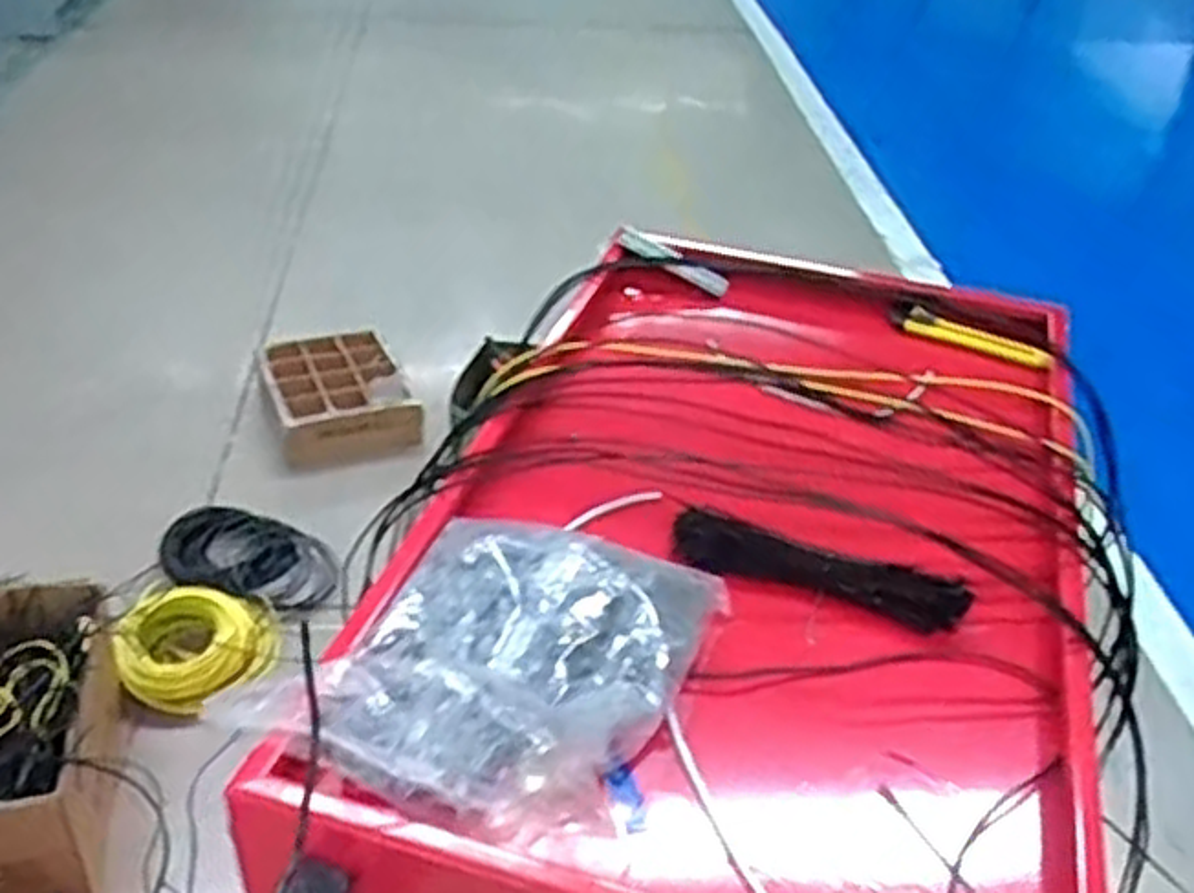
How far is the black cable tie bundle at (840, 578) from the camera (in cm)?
74.3
